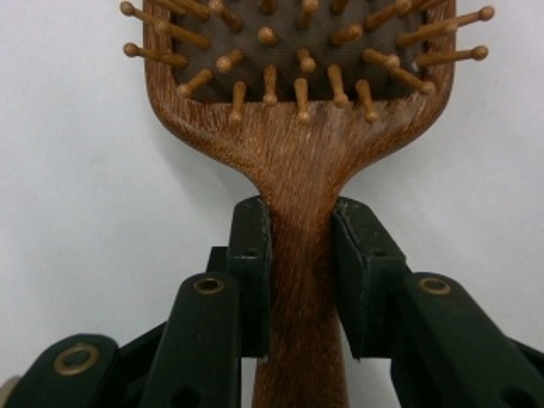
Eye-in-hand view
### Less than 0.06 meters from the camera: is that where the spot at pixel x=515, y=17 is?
No

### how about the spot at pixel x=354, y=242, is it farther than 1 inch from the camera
Yes

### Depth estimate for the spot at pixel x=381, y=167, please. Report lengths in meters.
About 0.125 meters.

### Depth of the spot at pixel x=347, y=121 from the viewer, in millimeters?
About 85 millimeters.

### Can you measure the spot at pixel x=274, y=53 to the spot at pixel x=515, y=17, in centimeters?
That's roughly 10.8 centimeters.

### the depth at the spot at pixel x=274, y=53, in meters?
Roughly 0.081 meters from the viewpoint.

